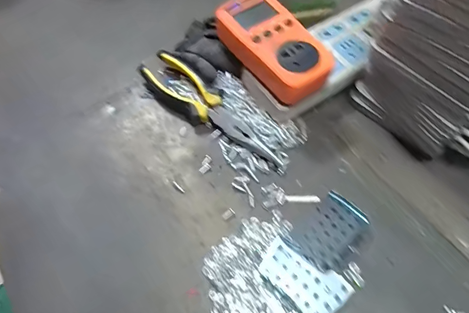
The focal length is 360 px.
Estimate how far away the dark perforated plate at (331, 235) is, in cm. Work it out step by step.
Edges: (306, 258), (357, 207)
Physical size parallel to the image plane ≈ 6.5 cm
Size in pixels = √((357 − 306)² + (258 − 207)²) = 72 px
Distance from the camera = focal length × physical size ÷ size in pixels = 360 × 6.5 ÷ 72 = 32.5 cm
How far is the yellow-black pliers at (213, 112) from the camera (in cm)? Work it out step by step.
Edges: (158, 51), (281, 169)
Physical size parallel to the image plane ≈ 18.1 cm
Size in pixels = √((281 − 158)² + (169 − 51)²) = 170 px
Distance from the camera = focal length × physical size ÷ size in pixels = 360 × 18.1 ÷ 170 = 38.3 cm
